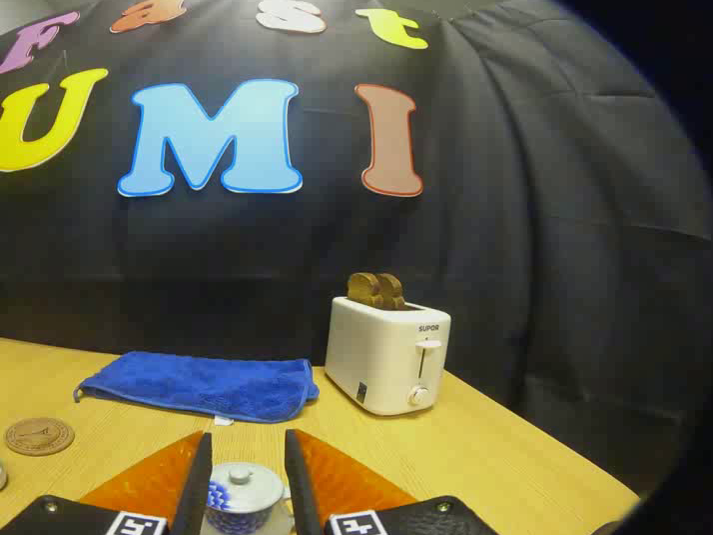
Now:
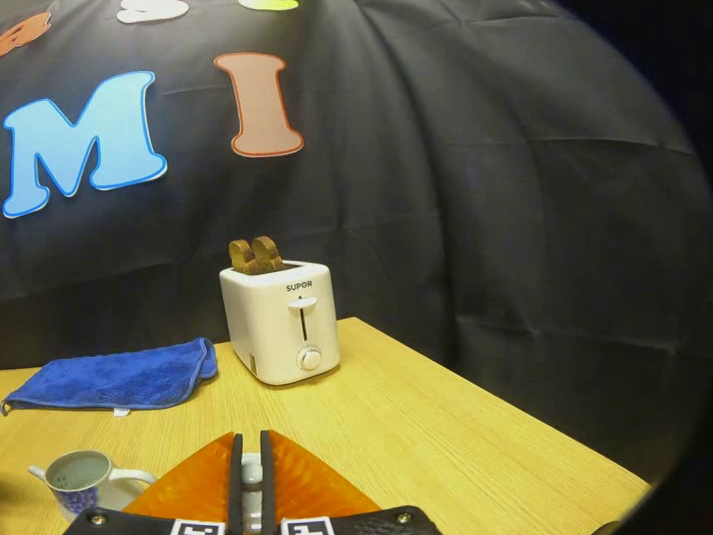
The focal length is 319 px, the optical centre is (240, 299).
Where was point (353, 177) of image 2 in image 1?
[460, 229]
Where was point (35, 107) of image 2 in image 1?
[169, 90]
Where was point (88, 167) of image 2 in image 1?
[221, 164]
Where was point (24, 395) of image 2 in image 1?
[105, 384]
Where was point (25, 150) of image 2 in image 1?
[154, 131]
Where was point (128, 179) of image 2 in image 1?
[261, 187]
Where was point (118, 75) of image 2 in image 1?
[260, 79]
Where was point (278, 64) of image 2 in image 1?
[410, 104]
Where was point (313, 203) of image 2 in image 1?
[422, 247]
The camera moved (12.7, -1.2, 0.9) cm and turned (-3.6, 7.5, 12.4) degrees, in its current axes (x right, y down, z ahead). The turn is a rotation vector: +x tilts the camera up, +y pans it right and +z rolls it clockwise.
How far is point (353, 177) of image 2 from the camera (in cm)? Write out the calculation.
Match in image 1: (460, 229)
Lens distortion: too large to triangulate
Depth ~ 64.9 cm
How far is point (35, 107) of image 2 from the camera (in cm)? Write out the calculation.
Match in image 1: (169, 90)
Lens distortion: too large to triangulate
Depth ~ 49.2 cm
